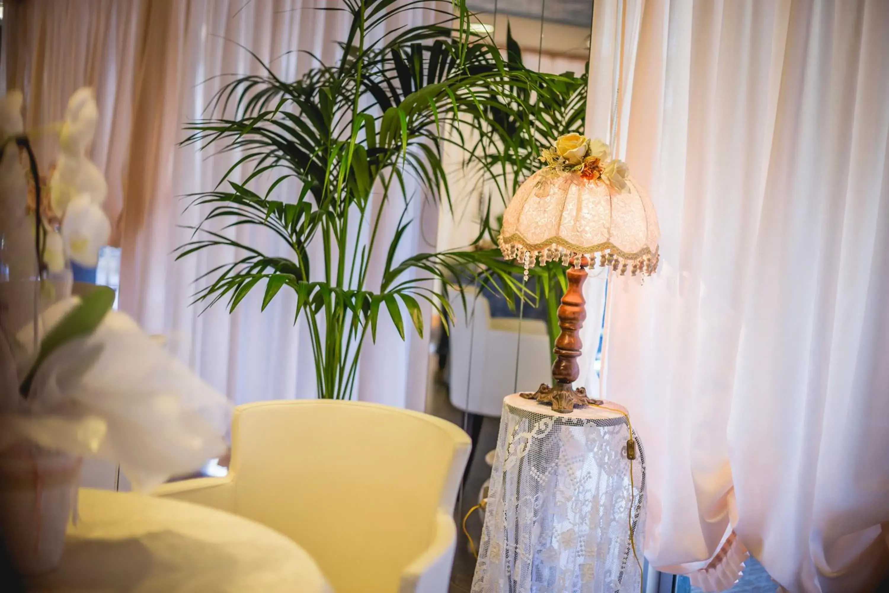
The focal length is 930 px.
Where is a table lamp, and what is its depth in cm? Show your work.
Position in the image: (575, 237)
Edge pixels: (562, 411), (586, 139)
Size in the image = √((586 − 562)² + (411 − 139)²) = 273 px
True size ≈ 53.1 cm
Depth = focal length × true size / size in the image = 930 × 53.1 / 273 = 180.9 cm
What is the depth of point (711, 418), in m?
2.027
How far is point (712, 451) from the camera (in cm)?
203.2
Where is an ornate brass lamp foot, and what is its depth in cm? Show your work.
Position in the image: (562, 397)
Edge pixels: (521, 394), (601, 402)
Size in the image = √((601 − 521)² + (402 − 394)²) = 80 px
True size ≈ 16.4 cm
Depth = focal length × true size / size in the image = 930 × 16.4 / 80 = 190.6 cm
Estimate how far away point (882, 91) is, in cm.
186.6
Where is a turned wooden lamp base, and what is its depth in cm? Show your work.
Position in the image: (567, 349)
Edge pixels: (560, 411), (581, 257)
Size in the image = √((581 − 560)² + (411 − 257)²) = 155 px
True size ≈ 32.3 cm
Depth = focal length × true size / size in the image = 930 × 32.3 / 155 = 193.8 cm
